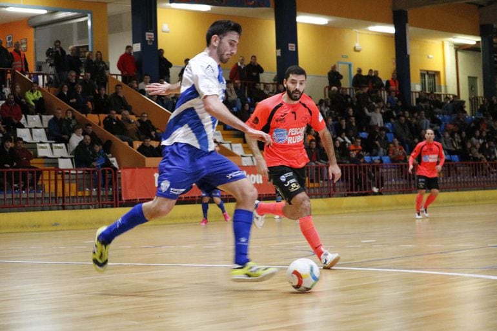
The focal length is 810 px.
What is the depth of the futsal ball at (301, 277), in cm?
621.5
